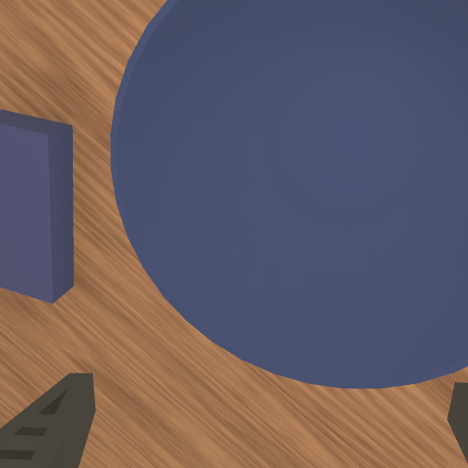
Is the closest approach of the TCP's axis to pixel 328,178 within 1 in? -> no
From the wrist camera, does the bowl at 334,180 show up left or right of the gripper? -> right
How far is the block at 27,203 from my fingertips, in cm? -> 21.7 cm
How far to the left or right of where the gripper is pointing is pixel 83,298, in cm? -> left by 9.8 cm
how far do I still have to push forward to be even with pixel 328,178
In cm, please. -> 15.1 cm
